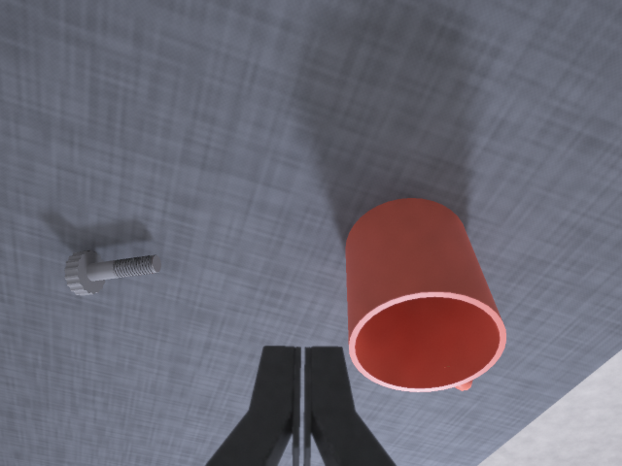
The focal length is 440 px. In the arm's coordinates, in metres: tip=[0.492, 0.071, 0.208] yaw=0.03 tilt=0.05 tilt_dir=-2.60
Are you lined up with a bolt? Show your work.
Bolt: at (92, 271)
Where the gripper would land: (317, 147)
Gap right in the picture ~ -0.141 m
Gap up in the picture ~ -0.082 m
Picture right, in the arm's axes = (cos(yaw), sin(yaw)) = (cos(0.03), sin(0.03)) = (1.000, 0.030)
Picture up, in the arm's axes = (-sin(yaw), cos(yaw)) = (-0.030, 1.000)
Move = gap right * picture right + gap up * picture up = -0.141 * (1.000, 0.030) + (-0.082) * (-0.030, 1.000) = (-0.139, -0.086) m
Goal = tip + move = (0.492, 0.071) + (-0.139, -0.086) = (0.353, -0.015) m
Distance to move = sqrt((-0.139)**2 + (-0.086)**2) = 0.163 m
Lined up (within 0.02 m)? 0.163 >= 0.02, so no
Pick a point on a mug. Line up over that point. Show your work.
Mug: at (424, 328)
Where the gripper would land: (317, 147)
Gap right in the picture ~ 0.070 m
Gap up in the picture ~ -0.101 m
Picture right, in the arm's axes = (cos(yaw), sin(yaw)) = (cos(0.03), sin(0.03)) = (1.000, 0.030)
Picture up, in the arm's axes = (-sin(yaw), cos(yaw)) = (-0.030, 1.000)
Move = gap right * picture right + gap up * picture up = 0.070 * (1.000, 0.030) + (-0.101) * (-0.030, 1.000) = (0.073, -0.099) m
Goal = tip + move = (0.492, 0.071) + (0.073, -0.099) = (0.565, -0.028) m
Distance to move = sqrt(0.073**2 + (-0.099)**2) = 0.123 m
Lined up already (within 0.02 m)? 0.123 >= 0.02, so no
